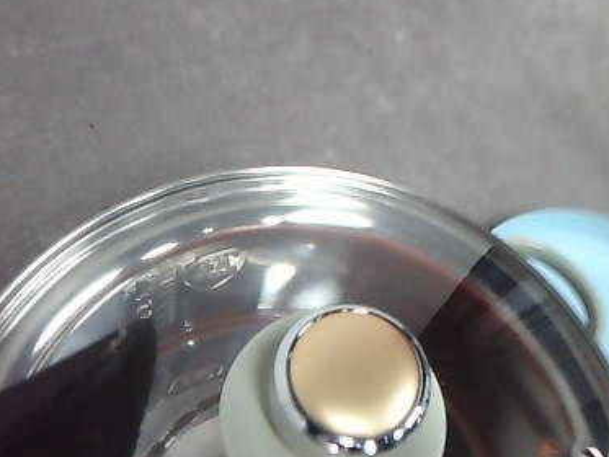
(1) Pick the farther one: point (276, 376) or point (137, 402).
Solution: point (276, 376)
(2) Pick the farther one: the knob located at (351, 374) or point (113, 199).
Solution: point (113, 199)
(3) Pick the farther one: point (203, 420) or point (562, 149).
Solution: point (562, 149)
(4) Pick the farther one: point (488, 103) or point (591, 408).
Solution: point (488, 103)
